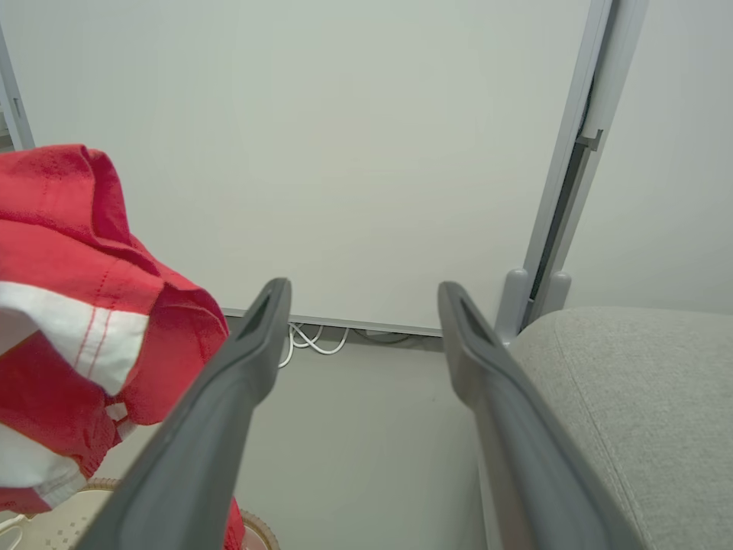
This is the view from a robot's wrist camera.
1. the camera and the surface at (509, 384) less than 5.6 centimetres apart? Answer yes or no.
No.
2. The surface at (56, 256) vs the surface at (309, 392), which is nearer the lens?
The surface at (56, 256).
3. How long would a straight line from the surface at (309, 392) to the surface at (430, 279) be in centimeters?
About 33.1 centimetres.
